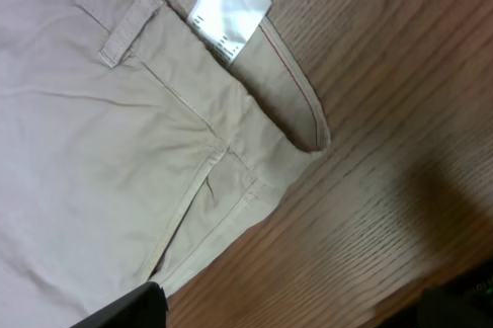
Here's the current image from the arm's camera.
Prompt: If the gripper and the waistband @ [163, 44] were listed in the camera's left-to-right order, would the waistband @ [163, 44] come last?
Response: no

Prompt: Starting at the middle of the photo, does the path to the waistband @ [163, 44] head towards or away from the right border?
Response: away from

